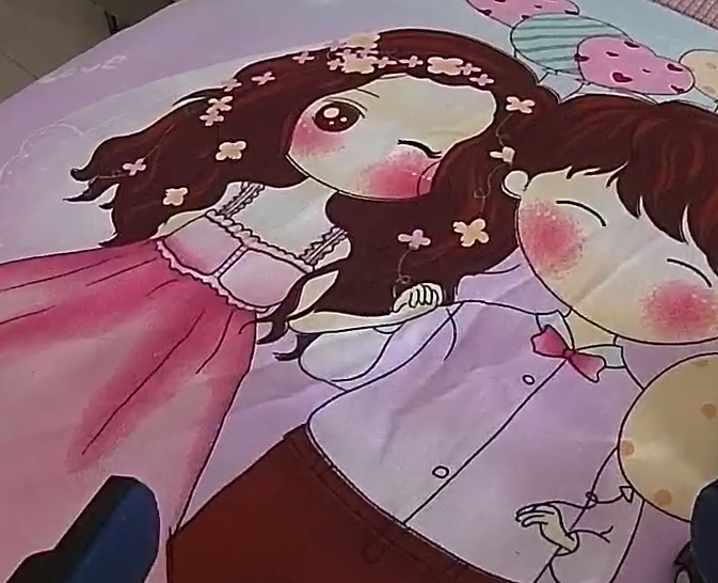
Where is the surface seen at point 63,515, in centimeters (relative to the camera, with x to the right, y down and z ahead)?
(-9.1, 6.7, 17.7)

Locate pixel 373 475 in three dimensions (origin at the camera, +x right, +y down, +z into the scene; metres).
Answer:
(0.004, 0.053, 0.184)

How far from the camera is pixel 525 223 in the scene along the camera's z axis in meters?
0.238

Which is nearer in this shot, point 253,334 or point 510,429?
point 510,429

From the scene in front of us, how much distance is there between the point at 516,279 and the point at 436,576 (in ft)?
0.356

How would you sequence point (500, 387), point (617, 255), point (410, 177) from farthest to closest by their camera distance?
point (410, 177)
point (617, 255)
point (500, 387)

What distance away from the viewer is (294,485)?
0.182 m

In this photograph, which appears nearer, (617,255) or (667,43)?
(617,255)

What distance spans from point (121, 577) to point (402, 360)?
13.0 cm

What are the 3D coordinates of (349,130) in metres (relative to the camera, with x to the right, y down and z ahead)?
(-0.005, -0.068, 0.275)

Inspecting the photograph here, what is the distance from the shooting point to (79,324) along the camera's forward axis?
22.3cm

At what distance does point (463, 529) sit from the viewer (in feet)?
0.564

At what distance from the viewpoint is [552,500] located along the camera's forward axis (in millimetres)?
175

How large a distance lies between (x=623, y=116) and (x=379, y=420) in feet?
0.590

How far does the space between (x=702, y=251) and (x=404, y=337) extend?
117 mm

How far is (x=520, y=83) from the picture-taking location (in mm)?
288

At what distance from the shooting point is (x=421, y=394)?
0.201 meters

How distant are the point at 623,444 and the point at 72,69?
1.120ft

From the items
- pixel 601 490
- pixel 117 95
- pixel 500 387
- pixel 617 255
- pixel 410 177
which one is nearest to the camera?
pixel 601 490

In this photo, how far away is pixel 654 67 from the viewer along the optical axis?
0.987 feet

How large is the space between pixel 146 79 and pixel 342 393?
8.25 inches

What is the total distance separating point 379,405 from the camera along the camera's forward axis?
20.0 centimetres

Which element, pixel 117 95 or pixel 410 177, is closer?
pixel 410 177
